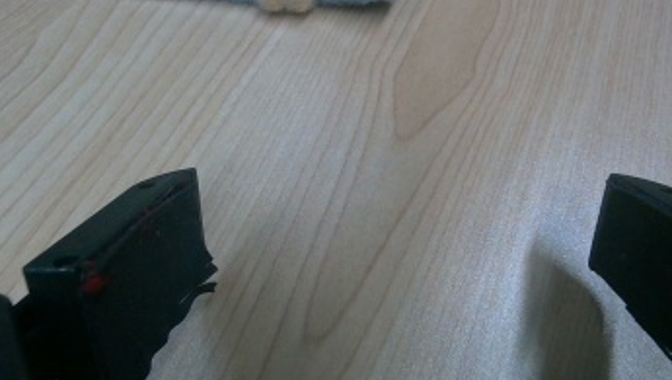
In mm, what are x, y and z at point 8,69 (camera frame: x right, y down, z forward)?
(-107, -40, 143)

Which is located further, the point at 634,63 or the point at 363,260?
the point at 634,63

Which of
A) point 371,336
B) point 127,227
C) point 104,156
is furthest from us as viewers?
point 104,156

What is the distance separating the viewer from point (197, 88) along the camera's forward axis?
13.3 centimetres

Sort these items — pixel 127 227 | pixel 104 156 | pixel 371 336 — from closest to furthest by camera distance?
pixel 127 227, pixel 371 336, pixel 104 156

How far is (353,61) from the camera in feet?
0.44

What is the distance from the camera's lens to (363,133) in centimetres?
12.1

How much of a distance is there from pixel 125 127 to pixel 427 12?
104 millimetres

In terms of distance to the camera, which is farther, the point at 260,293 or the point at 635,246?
the point at 260,293

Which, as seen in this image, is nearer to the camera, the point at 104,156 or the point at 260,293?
the point at 260,293

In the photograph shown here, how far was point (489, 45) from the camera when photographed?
0.13 m

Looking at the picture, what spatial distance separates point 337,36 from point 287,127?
0.04 m

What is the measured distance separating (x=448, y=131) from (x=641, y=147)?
5.4 cm

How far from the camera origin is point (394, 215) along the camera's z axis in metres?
0.11

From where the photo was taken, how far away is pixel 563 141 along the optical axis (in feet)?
0.38

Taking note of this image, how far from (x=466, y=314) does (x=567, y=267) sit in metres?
0.03

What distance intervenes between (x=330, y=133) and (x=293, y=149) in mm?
12

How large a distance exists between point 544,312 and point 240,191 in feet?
0.27

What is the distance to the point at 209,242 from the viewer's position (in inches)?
4.32

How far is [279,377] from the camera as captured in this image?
0.307ft

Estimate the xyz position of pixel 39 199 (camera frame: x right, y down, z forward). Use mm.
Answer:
(-80, 3, 119)

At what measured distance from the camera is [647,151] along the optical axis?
11.2 cm

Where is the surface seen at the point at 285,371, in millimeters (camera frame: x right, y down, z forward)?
(-11, 39, 94)
